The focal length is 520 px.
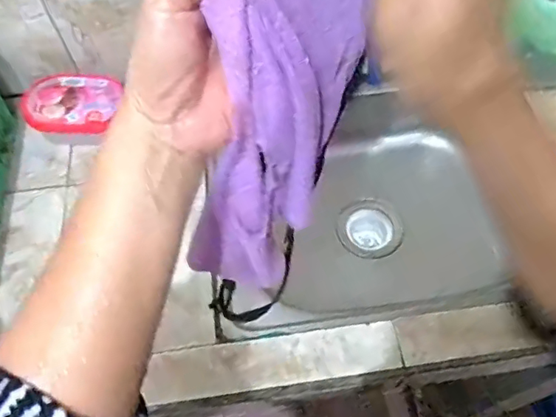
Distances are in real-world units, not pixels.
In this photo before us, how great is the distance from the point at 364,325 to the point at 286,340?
93mm

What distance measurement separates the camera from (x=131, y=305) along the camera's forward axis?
0.27m

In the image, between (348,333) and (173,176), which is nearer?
(173,176)

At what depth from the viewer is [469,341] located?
22.90 inches

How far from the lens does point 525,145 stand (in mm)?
252

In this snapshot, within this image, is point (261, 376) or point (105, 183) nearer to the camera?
point (105, 183)

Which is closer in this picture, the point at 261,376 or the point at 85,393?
the point at 85,393

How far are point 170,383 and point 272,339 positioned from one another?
4.81 inches

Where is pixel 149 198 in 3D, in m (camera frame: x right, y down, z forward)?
(-0.068, -0.006, 0.273)

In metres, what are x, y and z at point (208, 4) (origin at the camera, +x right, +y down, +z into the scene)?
(-0.035, -0.103, 0.256)

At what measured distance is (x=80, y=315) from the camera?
0.26m

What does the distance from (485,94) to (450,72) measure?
2.3 cm

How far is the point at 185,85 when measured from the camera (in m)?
0.27

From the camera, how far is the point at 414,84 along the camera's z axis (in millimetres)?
238

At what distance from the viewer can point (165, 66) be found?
0.26 m

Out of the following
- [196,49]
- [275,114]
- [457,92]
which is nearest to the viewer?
[457,92]

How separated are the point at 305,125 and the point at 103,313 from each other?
0.15 meters

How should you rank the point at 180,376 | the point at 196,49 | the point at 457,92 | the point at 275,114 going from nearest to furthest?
the point at 457,92, the point at 196,49, the point at 275,114, the point at 180,376

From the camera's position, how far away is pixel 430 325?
0.60 meters

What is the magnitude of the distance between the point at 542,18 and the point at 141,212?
27.33 inches

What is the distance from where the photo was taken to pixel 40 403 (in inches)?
9.80

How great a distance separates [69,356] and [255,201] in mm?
136

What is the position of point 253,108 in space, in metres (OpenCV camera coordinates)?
(-0.013, -0.055, 0.280)
